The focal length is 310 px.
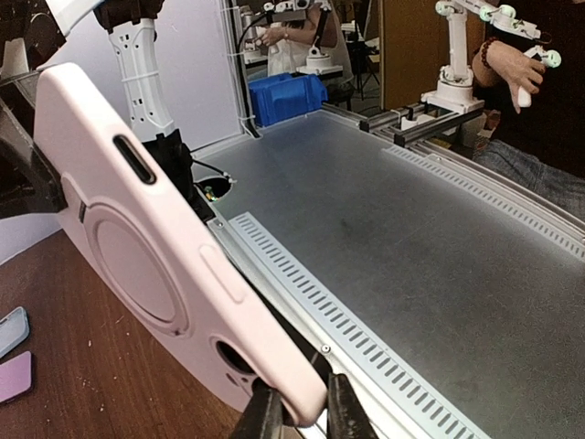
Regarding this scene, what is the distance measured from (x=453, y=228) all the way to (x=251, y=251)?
30.7cm

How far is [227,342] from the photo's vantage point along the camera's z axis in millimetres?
80

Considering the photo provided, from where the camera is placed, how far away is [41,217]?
53.0 centimetres

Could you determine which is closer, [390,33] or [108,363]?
[108,363]

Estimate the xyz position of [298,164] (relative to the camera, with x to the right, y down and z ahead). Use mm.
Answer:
(-5, -133, 625)

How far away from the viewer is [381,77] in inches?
106.24

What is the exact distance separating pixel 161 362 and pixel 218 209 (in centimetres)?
28.6

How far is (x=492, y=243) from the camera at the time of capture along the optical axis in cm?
39.9

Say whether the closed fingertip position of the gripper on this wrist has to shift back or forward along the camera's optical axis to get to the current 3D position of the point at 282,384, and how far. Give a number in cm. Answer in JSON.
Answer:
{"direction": "back", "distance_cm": 1.7}

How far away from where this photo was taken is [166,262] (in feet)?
0.25

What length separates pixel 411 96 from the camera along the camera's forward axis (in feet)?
8.72

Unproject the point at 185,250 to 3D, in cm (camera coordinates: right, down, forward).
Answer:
(-2.9, 0.5, 7.3)

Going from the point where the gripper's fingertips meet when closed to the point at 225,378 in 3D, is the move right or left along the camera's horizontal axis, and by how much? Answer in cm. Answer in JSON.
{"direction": "left", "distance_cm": 2.8}

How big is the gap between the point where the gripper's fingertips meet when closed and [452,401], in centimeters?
24.5

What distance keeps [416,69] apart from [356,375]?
2.89 meters

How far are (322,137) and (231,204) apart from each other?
30.3 cm

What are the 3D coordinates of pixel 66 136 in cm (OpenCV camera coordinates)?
(-7.4, -2.9, 7.5)

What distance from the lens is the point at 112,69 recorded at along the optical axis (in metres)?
0.51

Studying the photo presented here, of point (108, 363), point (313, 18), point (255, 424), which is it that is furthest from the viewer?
point (313, 18)

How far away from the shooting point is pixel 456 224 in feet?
1.44

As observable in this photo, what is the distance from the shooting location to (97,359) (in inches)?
12.30

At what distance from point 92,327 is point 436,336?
1.464 ft

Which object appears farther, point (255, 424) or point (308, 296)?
point (308, 296)

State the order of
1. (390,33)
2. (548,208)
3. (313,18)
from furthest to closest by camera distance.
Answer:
(390,33)
(313,18)
(548,208)

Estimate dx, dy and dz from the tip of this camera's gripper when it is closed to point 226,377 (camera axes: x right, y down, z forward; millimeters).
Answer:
(-27, -2, 3)

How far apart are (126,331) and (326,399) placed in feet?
1.19

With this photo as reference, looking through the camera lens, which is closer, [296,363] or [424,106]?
[296,363]
